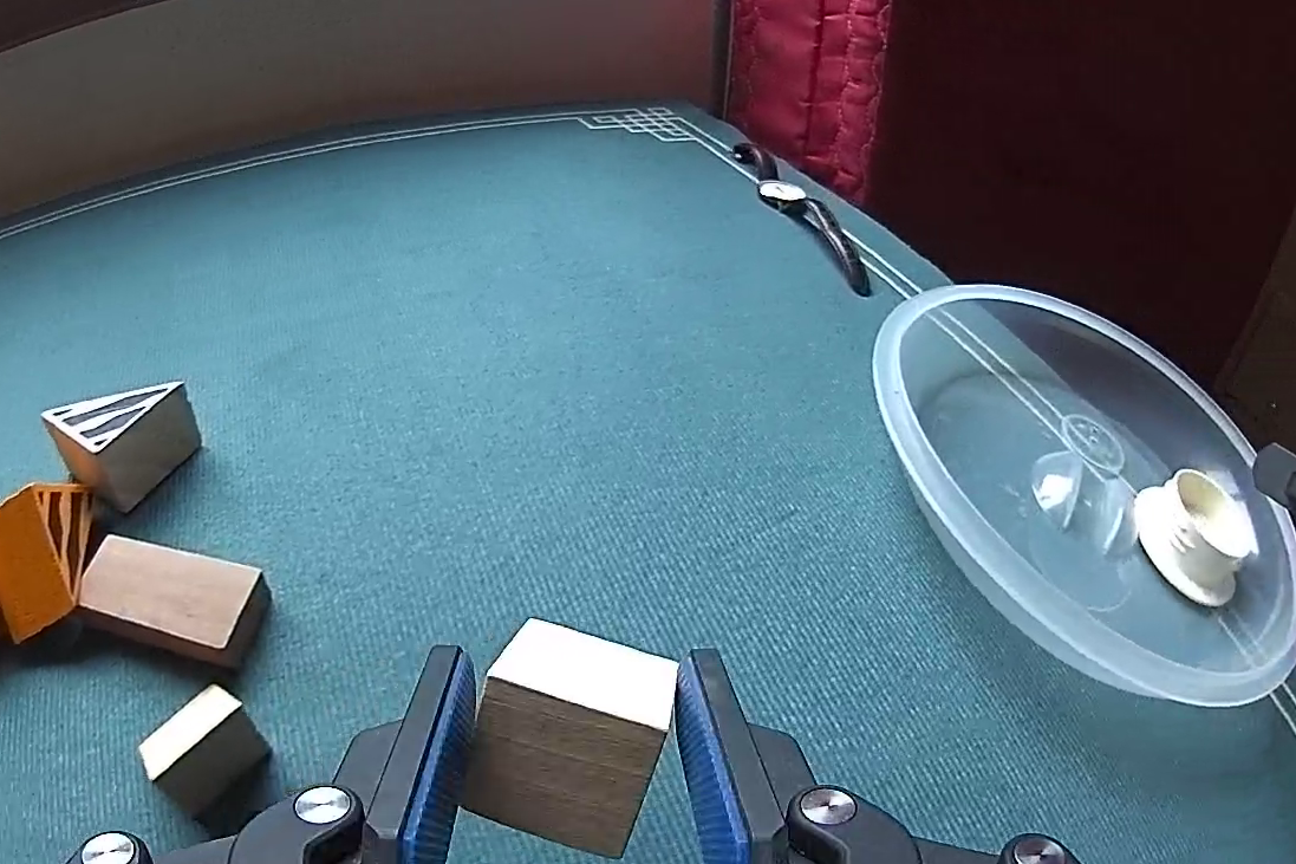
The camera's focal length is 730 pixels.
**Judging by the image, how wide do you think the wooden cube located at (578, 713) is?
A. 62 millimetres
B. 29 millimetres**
B

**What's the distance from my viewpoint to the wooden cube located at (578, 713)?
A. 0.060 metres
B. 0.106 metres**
B

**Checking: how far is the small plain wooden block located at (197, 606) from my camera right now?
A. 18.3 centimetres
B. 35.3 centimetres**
A

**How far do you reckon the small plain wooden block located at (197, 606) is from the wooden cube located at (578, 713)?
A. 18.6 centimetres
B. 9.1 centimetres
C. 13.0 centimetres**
C

